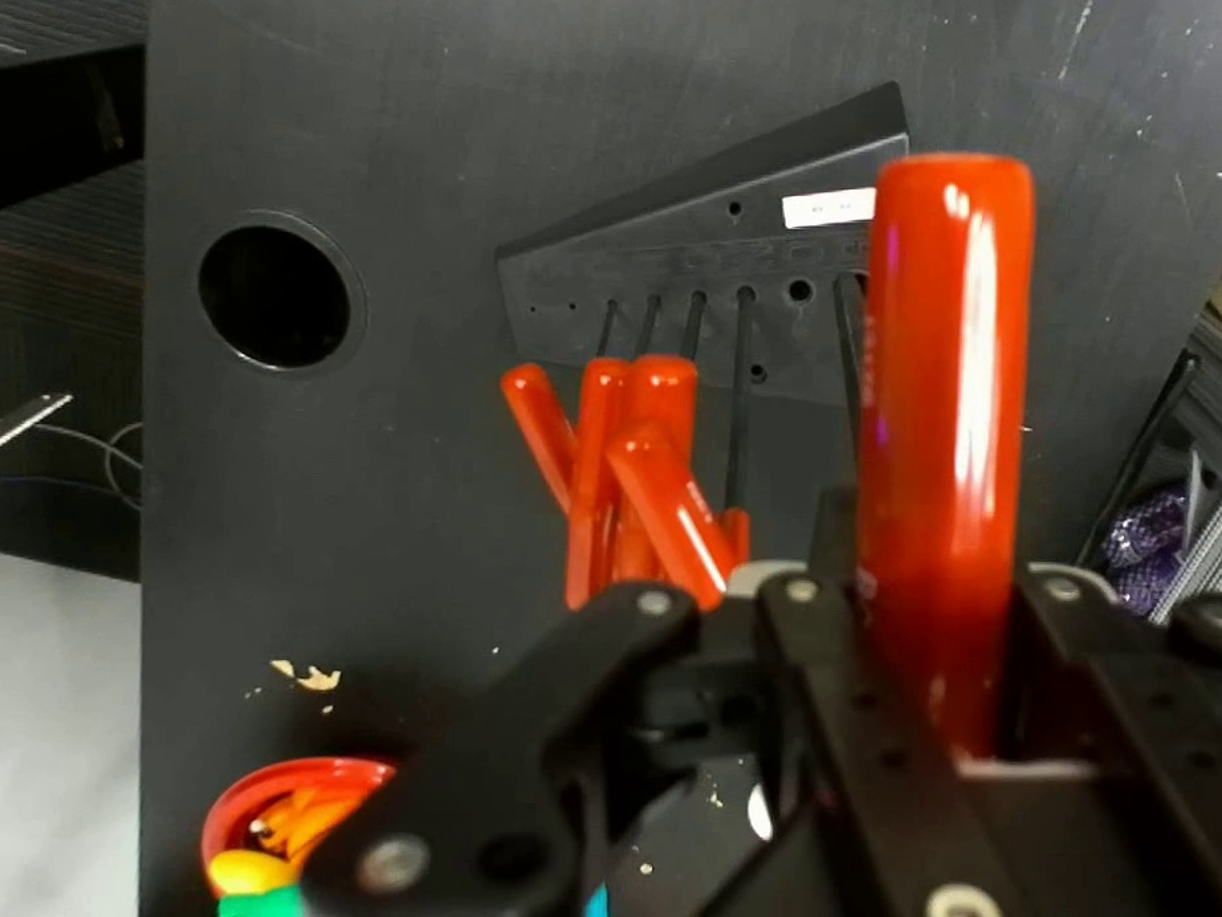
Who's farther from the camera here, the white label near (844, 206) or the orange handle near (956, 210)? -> white label
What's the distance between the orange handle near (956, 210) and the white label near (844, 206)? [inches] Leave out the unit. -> 11
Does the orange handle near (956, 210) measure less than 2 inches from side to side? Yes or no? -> Yes.
